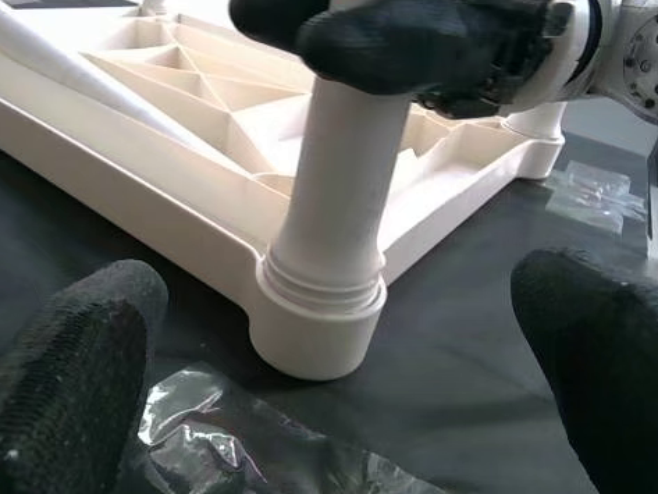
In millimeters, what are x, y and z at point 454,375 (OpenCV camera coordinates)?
(60, 61, 279)

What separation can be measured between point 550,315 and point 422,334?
21.2cm

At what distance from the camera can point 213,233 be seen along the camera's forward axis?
269 millimetres

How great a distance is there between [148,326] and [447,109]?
17.9cm

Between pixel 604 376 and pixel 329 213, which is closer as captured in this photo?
pixel 604 376

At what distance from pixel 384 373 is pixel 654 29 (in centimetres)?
19.5

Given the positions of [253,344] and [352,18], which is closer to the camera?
[352,18]

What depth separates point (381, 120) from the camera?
206mm

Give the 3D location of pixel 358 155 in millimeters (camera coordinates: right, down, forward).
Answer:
(11, -34, 210)

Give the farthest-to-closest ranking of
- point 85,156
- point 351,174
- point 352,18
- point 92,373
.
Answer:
point 85,156 → point 351,174 → point 352,18 → point 92,373

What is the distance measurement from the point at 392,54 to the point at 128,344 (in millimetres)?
125

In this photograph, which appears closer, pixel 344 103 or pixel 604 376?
pixel 604 376

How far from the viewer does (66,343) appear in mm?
68

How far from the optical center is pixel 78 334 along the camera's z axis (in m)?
0.07

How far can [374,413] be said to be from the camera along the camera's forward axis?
24.7cm

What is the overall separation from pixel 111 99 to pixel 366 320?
0.824 ft

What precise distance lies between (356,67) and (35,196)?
24.7 centimetres

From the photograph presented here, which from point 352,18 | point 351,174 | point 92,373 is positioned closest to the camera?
point 92,373

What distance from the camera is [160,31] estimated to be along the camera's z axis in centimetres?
61.3

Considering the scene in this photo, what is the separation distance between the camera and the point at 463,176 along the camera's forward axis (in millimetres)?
494

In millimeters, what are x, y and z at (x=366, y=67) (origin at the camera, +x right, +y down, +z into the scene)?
(12, -54, 169)

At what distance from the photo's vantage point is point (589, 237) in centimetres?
44.2

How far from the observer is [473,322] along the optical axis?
320mm
